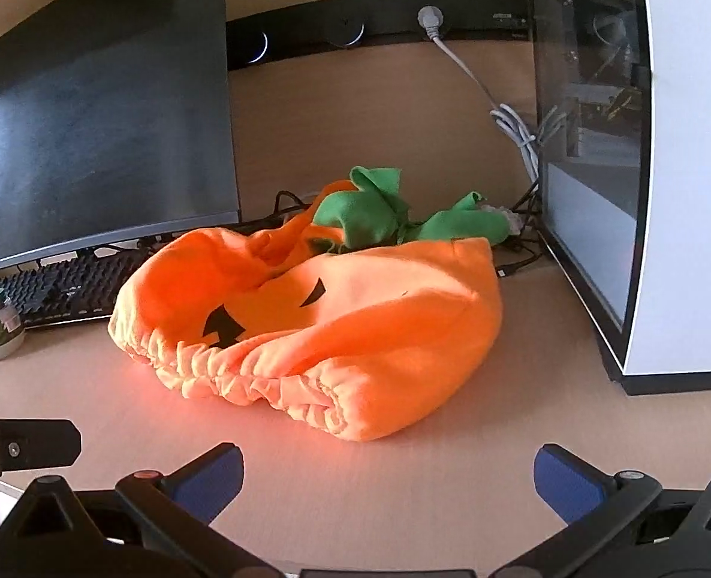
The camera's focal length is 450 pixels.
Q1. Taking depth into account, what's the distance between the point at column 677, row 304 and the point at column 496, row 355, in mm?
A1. 152 mm

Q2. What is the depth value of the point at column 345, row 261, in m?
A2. 0.404 m

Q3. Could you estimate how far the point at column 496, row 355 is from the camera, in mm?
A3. 346 mm

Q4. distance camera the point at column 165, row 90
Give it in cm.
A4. 47.0 cm

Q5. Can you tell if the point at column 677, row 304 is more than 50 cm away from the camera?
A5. no

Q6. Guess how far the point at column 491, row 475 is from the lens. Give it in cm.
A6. 23.4 cm

